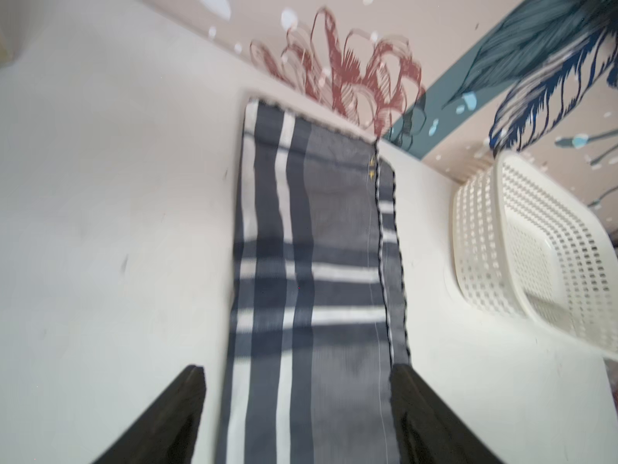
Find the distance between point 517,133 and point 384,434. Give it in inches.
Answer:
16.5 inches
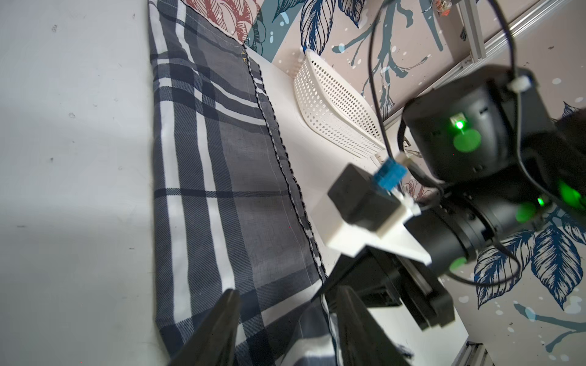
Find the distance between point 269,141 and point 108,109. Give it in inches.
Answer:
8.6 inches
